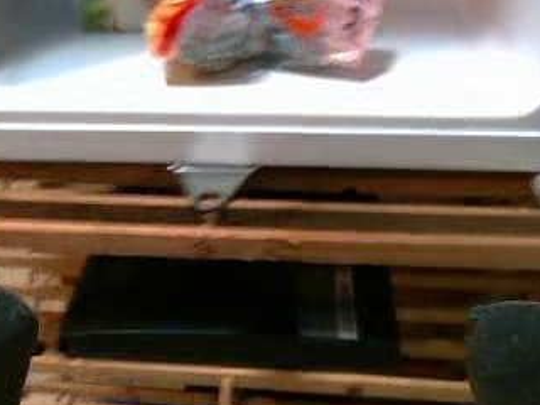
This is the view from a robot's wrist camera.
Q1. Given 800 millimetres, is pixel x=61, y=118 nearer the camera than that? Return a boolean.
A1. True

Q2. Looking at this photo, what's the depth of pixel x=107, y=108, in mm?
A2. It's 383 millimetres away.

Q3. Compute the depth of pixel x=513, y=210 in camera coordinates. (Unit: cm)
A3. 37 centimetres, roughly.

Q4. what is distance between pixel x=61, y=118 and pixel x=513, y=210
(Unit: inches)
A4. I get 10 inches.

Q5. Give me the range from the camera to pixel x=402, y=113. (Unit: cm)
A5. Its depth is about 38 centimetres.

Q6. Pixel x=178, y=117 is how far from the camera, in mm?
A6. About 381 millimetres.

